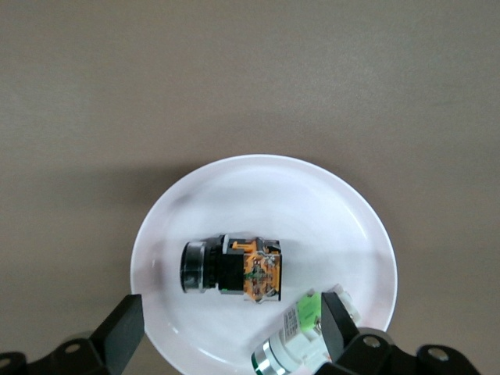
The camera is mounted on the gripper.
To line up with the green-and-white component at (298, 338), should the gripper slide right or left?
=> Right.
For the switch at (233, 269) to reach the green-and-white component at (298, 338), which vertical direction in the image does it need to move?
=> Down.
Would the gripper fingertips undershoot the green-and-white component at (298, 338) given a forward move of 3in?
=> No.
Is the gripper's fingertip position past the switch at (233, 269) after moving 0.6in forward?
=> No.
